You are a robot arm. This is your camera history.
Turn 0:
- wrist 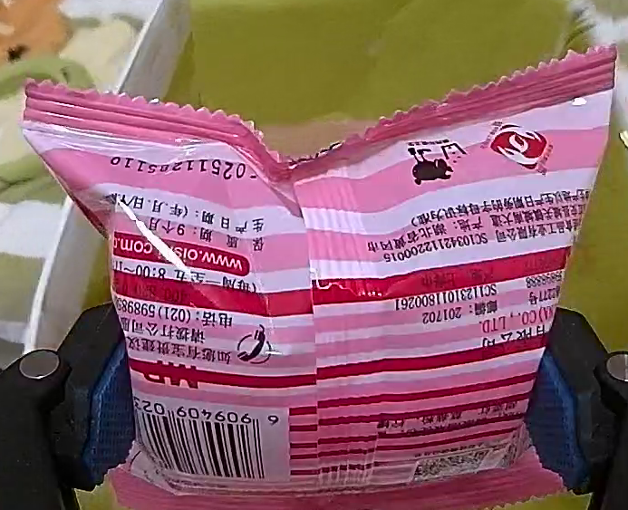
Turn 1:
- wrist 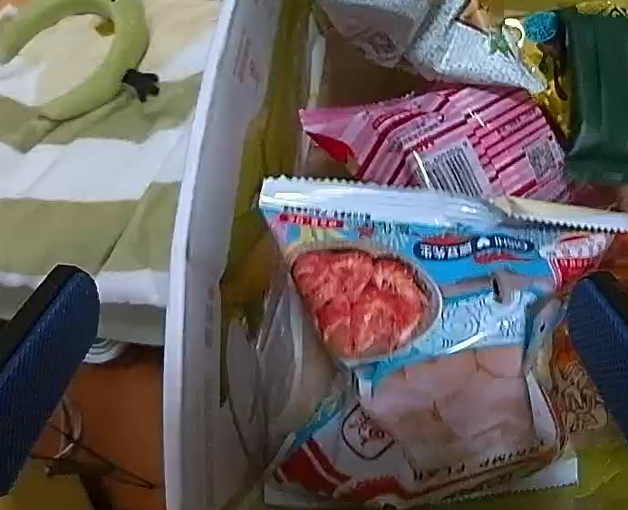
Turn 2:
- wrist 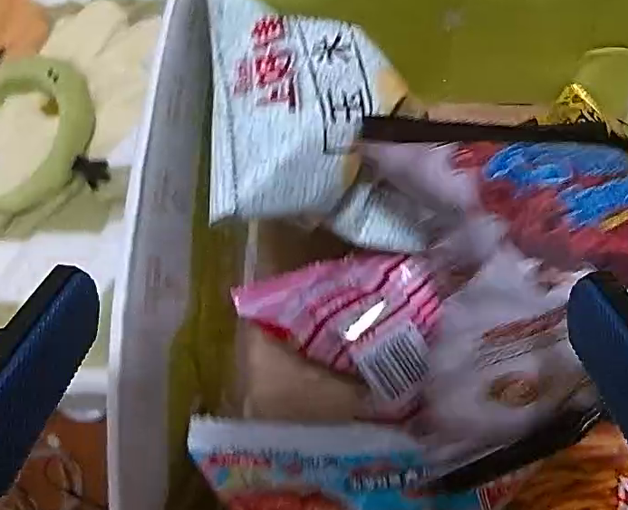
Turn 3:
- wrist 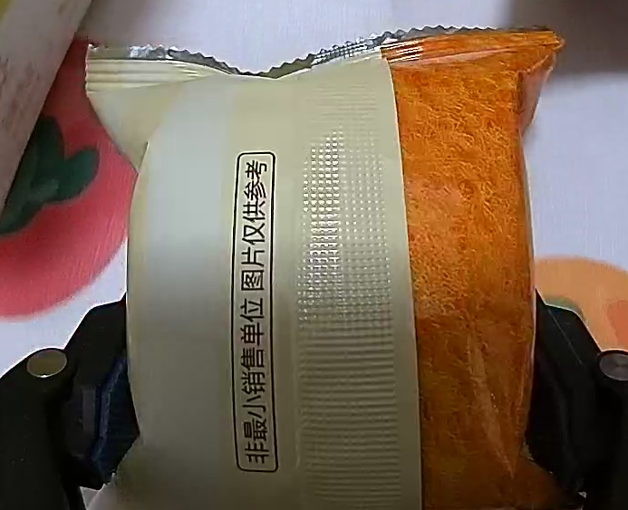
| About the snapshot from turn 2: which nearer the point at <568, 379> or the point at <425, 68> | the point at <568, 379> |
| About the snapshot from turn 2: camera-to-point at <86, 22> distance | 56.6 centimeters |
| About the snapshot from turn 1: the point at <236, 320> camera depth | 17.6 centimeters |
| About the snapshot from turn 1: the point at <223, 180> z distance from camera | 16.7 centimeters |
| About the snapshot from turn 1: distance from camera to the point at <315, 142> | 24.2 centimeters |
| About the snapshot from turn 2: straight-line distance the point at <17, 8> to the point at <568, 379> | 70.0 centimeters |
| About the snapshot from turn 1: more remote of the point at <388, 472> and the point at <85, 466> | the point at <85, 466> |
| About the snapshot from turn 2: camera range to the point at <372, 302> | 20.8 centimeters |
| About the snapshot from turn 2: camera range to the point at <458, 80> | 28.9 centimeters |
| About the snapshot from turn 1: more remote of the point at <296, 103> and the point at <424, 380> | the point at <296, 103> |
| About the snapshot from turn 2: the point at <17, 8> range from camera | 57.7 centimeters |
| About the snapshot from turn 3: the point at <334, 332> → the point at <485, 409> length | 2.2 centimeters |
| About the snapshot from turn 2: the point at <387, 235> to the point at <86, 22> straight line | 52.6 centimeters |
